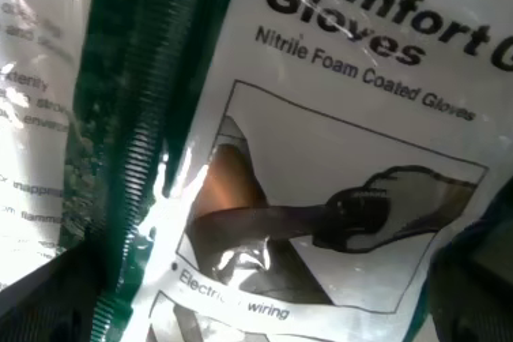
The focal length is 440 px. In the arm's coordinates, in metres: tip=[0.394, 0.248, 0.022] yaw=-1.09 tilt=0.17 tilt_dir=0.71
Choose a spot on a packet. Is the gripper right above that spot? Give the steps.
Packet: at (399, 32)
Where the gripper would land: (255, 272)
Offset right in the image ~ 0.025 m
Offset up in the image ~ 0.051 m
Image right, in the arm's axes = (cos(yaw), sin(yaw)) = (cos(-1.09), sin(-1.09)) = (0.462, -0.887)
Image up, in the arm's axes = (-sin(yaw), cos(yaw)) = (0.887, 0.462)
Move = offset right * image right + offset up * image up = 0.025 * (0.462, -0.887) + 0.051 * (0.887, 0.462) = (0.057, 0.001) m
Target = tip + move = (0.394, 0.248) + (0.057, 0.001) = (0.451, 0.249) m
Distance to move = sqrt(0.057**2 + 0.001**2) = 0.057 m
Lined up (within 0.02 m)? 0.057 >= 0.02, so no
